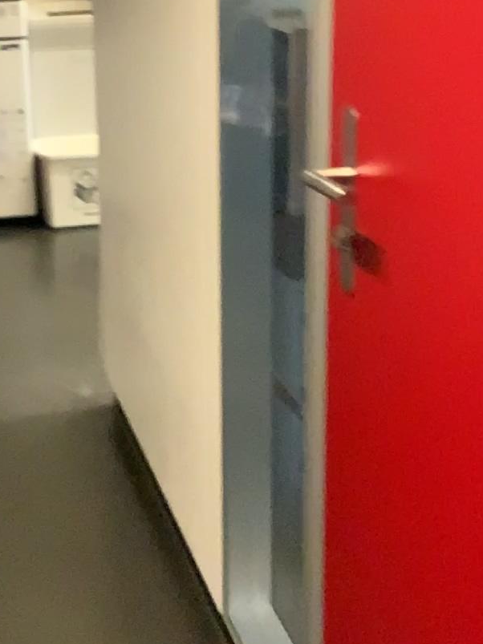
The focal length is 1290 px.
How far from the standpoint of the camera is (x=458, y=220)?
127 centimetres

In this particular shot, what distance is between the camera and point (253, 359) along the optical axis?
229cm

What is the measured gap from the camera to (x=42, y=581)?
2663 millimetres

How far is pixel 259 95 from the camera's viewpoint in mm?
2109

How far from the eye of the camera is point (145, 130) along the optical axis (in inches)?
111

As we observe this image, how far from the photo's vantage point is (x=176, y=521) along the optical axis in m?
2.74

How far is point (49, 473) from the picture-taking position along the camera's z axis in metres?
3.13

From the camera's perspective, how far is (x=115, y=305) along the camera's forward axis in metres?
3.30

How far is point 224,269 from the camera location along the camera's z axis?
2265 mm
